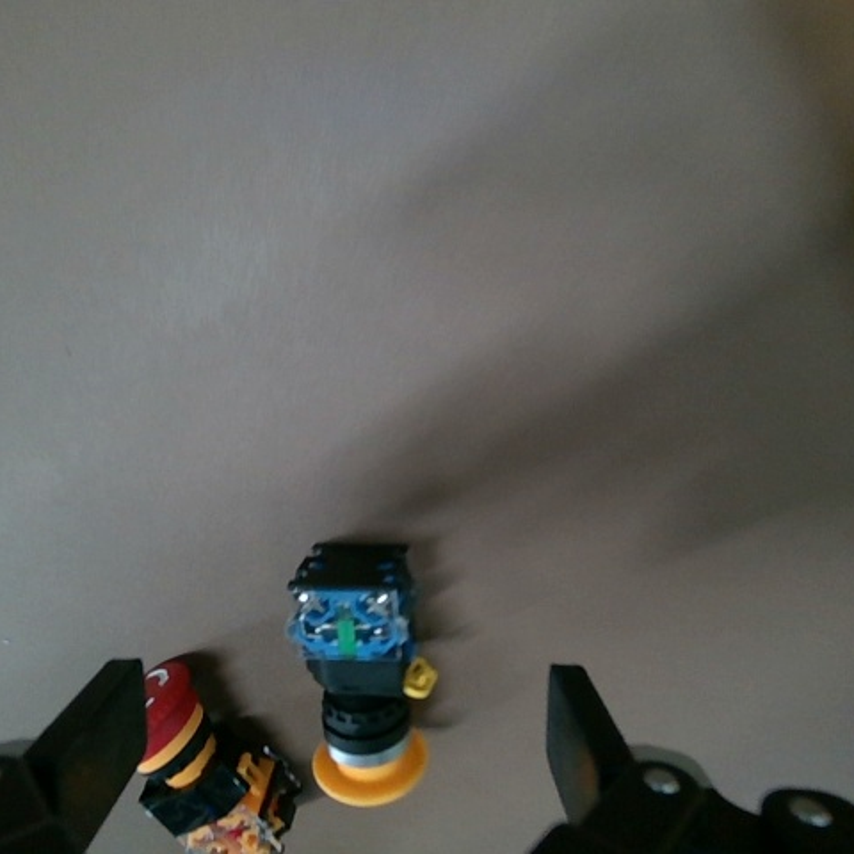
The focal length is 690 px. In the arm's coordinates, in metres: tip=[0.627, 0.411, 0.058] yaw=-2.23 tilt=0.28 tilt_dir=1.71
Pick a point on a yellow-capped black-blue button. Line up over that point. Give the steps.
Yellow-capped black-blue button: pixel (354, 660)
Spot straight below the gripper: (381, 608)
Offset right in the picture ≈ -0.009 m
Offset up in the picture ≈ -0.018 m
Picture right, in the arm's axes = (cos(yaw), sin(yaw)) = (cos(-2.23), sin(-2.23)) = (-0.612, -0.790)
Picture up, in the arm's axes = (-sin(yaw), cos(yaw)) = (0.790, -0.612)
Move = offset right × picture right + offset up × picture up = -0.009 × (-0.612, -0.790) + (-0.018) × (0.790, -0.612) = (-0.009, 0.018) m
Goal = tip + move = (0.627, 0.411) + (-0.009, 0.018) = (0.618, 0.429) m
Length of the move = √((-0.009)² + 0.018²) = 0.02012 m
Lined up before the move (within 0.02 m)? 0.02012 ≥ 0.02, so no
